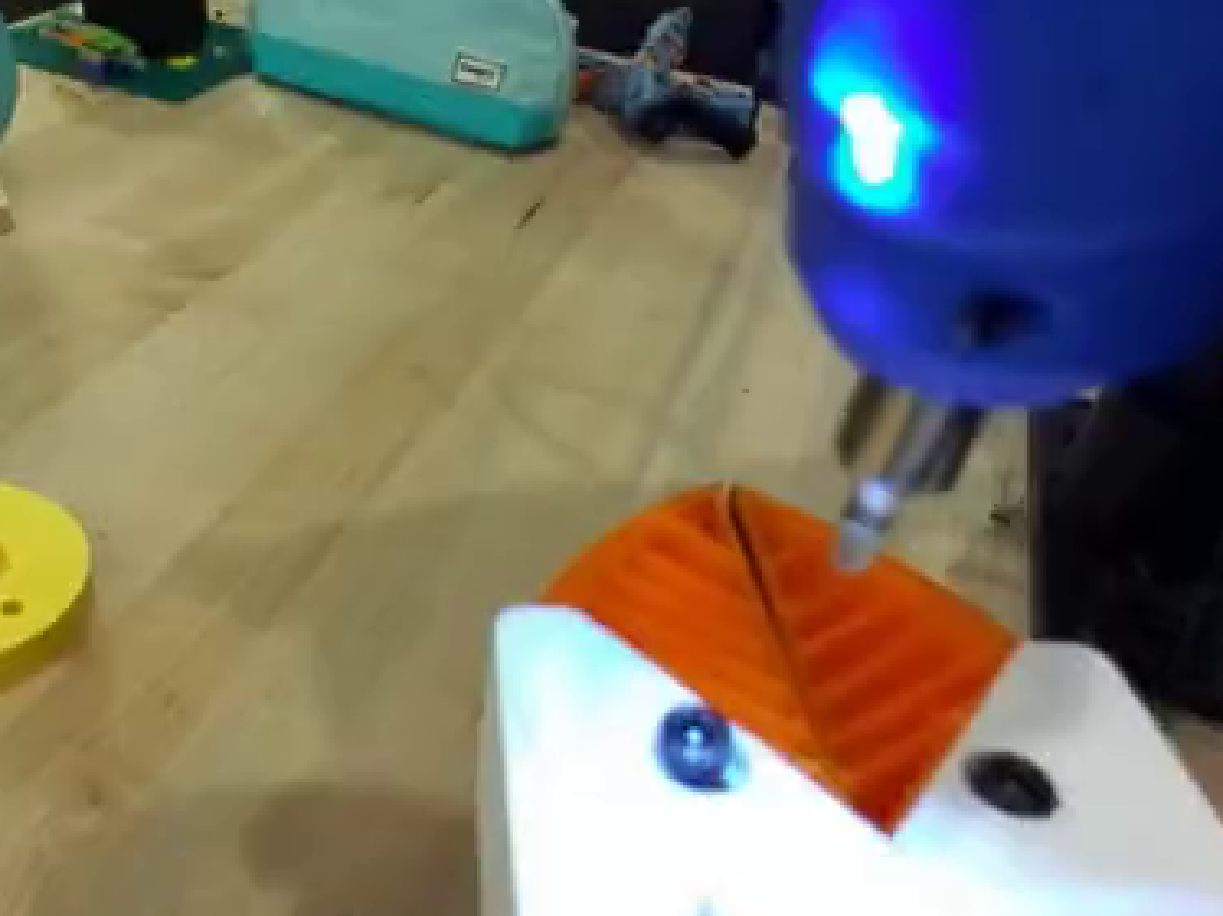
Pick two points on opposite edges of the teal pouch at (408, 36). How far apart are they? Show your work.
Real size ≈ 22.4 cm
Opposite edges: (251, 2), (574, 73)
Size in the image = √((574 − 251)² + (73 − 2)²) = 331 px
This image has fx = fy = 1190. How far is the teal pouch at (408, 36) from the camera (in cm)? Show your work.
Distance from the camera = focal length × real size / size in the image = 1190 × 22.4 / 331 = 80.5 cm
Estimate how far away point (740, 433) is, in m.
0.528
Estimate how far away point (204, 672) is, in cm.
37.5
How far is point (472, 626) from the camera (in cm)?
40.7
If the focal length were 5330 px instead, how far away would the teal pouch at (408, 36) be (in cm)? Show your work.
Distance from the camera = focal length × real size / size in the image = 5330 × 22.4 / 331 = 360.7 cm
